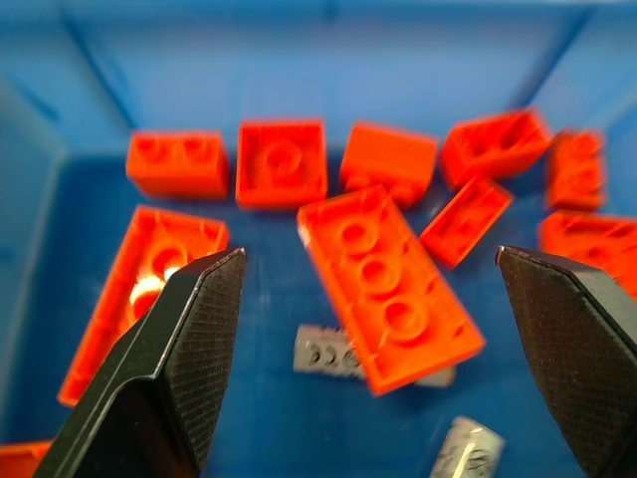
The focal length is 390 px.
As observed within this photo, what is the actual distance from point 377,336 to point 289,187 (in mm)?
61

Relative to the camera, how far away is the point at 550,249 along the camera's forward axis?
13.8 centimetres

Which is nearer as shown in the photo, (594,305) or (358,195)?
(594,305)

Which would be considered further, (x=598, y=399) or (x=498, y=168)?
(x=498, y=168)

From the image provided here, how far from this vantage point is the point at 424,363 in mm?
109

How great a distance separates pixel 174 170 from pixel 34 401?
0.286 ft

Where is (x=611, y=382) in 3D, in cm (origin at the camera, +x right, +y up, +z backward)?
(4.7, -2.3, -6.1)

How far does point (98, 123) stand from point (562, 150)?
0.178 metres

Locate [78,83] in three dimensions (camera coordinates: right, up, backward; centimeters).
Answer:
(-7.8, 5.1, -12.8)

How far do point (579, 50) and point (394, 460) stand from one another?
147 millimetres

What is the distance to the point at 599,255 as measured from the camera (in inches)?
5.30

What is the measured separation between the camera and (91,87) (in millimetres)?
130

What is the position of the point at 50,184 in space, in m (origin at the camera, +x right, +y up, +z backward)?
(-0.103, 0.021, -0.152)

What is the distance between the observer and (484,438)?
0.116 m

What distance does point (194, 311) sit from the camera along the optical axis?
68mm

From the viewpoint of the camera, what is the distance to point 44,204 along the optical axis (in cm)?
14.9

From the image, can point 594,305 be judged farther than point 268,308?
No

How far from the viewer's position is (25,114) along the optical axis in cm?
13.7

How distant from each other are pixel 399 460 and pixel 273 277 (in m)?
0.070

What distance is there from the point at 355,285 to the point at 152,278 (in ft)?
0.219

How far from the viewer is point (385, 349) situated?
112 millimetres
